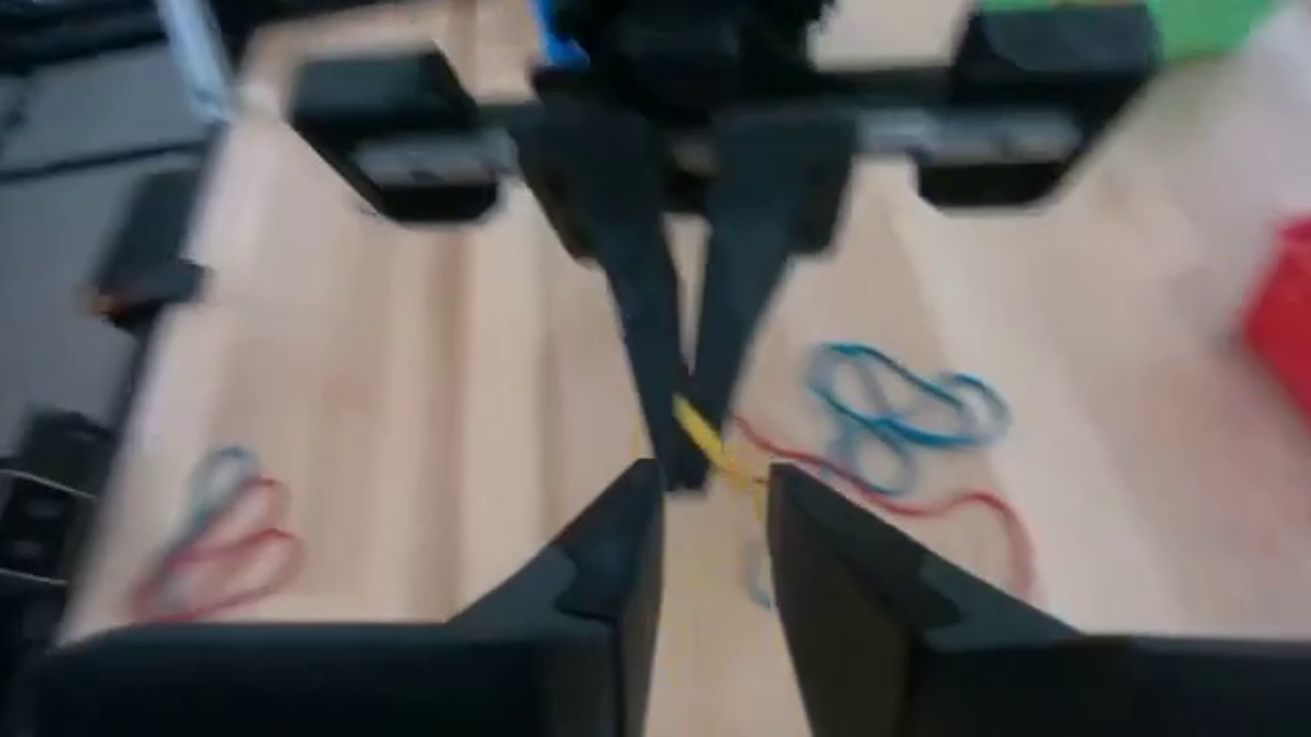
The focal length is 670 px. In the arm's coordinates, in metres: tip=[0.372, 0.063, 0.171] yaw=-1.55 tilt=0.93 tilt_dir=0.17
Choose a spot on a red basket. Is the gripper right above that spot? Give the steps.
Red basket: at (1277, 326)
Going straight down, the gripper lands at: (769, 653)
Offset right in the image ≈ 0.221 m
Offset up in the image ≈ 0.119 m
Image right, in the arm's axes = (cos(yaw), sin(yaw)) = (cos(-1.55), sin(-1.55)) = (0.021, -1.000)
Image up, in the arm's axes = (-sin(yaw), cos(yaw)) = (1.000, 0.021)
Move = offset right × image right + offset up × image up = 0.221 × (0.021, -1.000) + 0.119 × (1.000, 0.021) = (0.124, -0.219) m
Target = tip + move = (0.372, 0.063) + (0.124, -0.219) = (0.496, -0.156) m
Length of the move = √(0.124² + (-0.219)²) = 0.252 m
Lined up (within 0.02 m)? 0.252 ≥ 0.02, so no
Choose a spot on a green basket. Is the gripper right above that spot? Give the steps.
Green basket: at (1199, 33)
Going straight down, the gripper lands at: (769, 653)
Offset right in the image ≈ 0.261 m
Offset up in the image ≈ 0.310 m
Image right, in the arm's axes = (cos(yaw), sin(yaw)) = (cos(-1.55), sin(-1.55)) = (0.021, -1.000)
Image up, in the arm's axes = (-sin(yaw), cos(yaw)) = (1.000, 0.021)
Move = offset right × image right + offset up × image up = 0.261 × (0.021, -1.000) + 0.310 × (1.000, 0.021) = (0.315, -0.254) m
Target = tip + move = (0.372, 0.063) + (0.315, -0.254) = (0.687, -0.191) m
Length of the move = √(0.315² + (-0.254)²) = 0.405 m
Lined up (within 0.02 m)? 0.405 ≥ 0.02, so no
